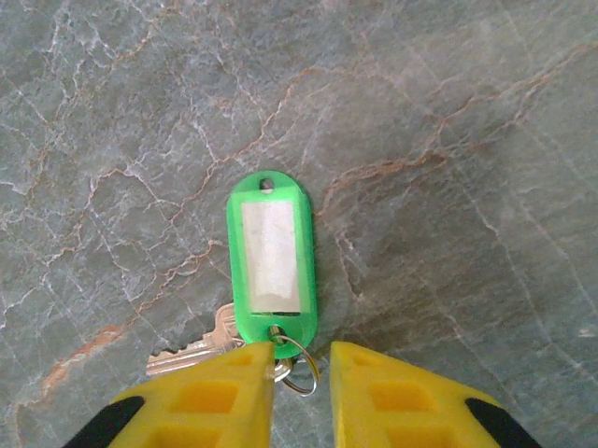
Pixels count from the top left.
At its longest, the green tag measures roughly 4.0 centimeters.
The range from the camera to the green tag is 9.1 centimeters.
